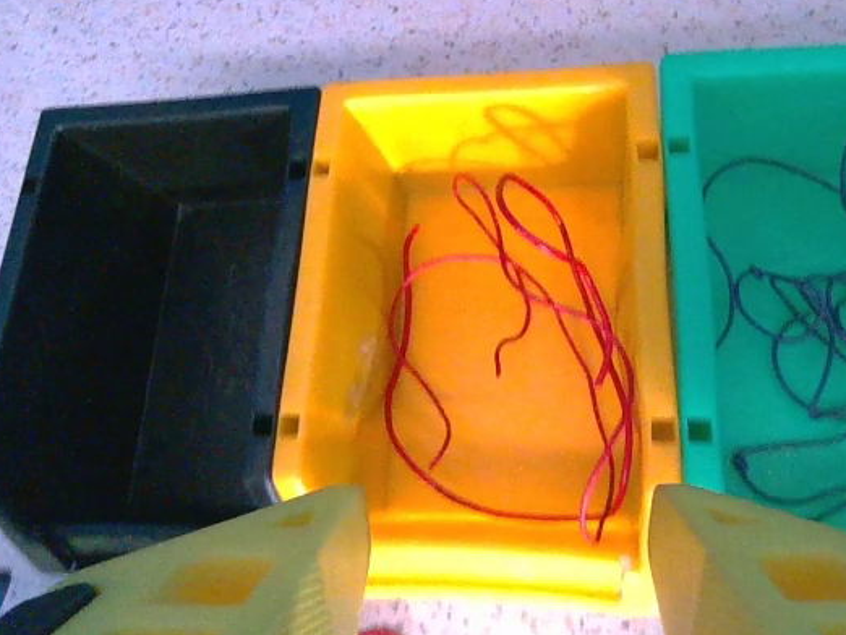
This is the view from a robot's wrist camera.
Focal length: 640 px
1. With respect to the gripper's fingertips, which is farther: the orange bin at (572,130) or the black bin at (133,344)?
black bin
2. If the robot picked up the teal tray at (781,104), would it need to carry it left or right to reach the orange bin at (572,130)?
left
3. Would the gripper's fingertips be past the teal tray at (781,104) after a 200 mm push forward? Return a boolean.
True
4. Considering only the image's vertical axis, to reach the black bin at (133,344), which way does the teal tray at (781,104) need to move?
down
